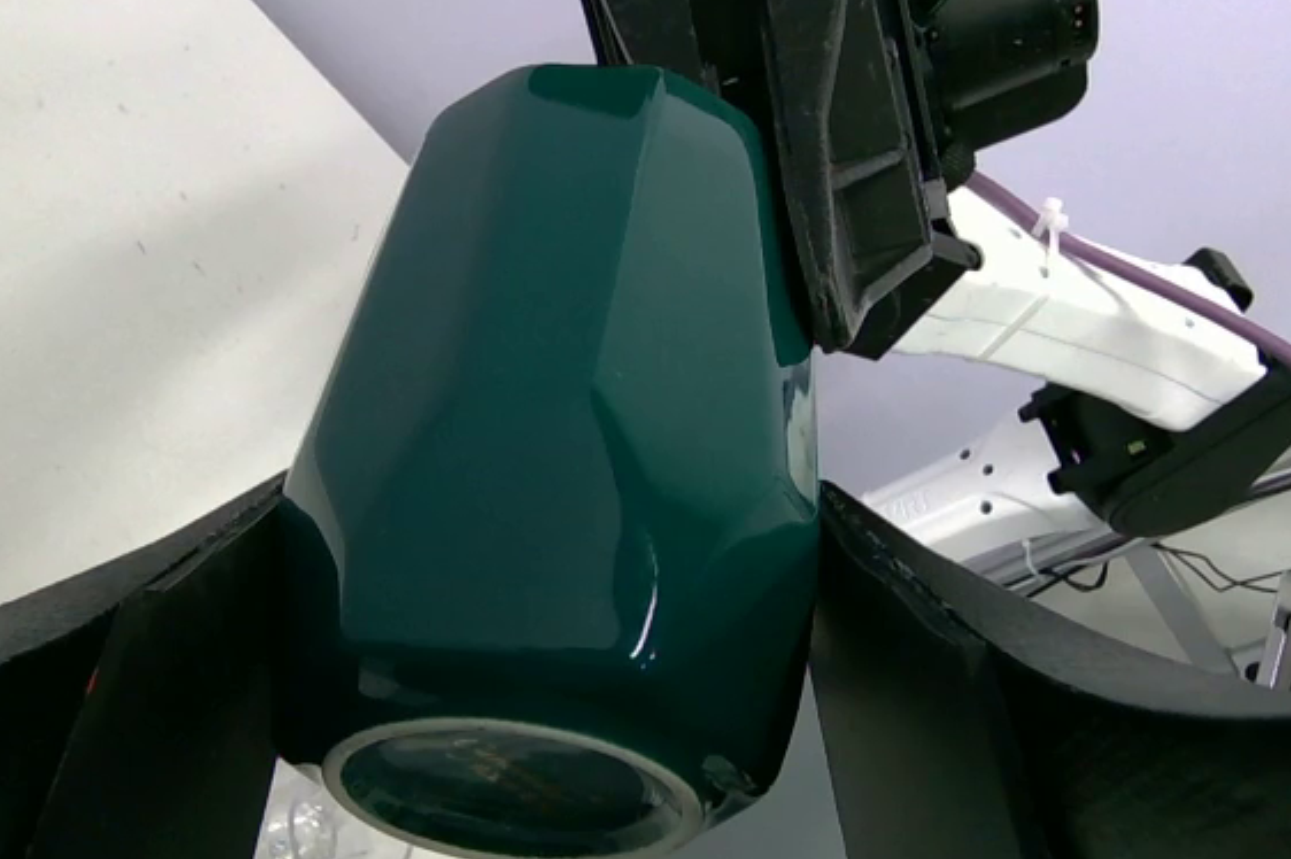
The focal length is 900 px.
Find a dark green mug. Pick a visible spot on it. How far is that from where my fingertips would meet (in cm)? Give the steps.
Where the fingertips would meet: at (558, 494), depth ≈ 14.9 cm
Dark green mug: at (554, 483), depth ≈ 10.1 cm
Ahead = object depth - fingertip depth = 10.1 - 14.9 = -4.8 cm
Right of the fingertips ≈ 0.2 cm
Down from the fingertips ≈ -0.7 cm
Distance = √(ahead² + right² + down²) = √((-4.8)² + 0.2² + (-0.7)²) = 4.9 cm
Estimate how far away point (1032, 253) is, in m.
0.36
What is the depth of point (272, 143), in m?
0.70
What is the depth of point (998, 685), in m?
0.08
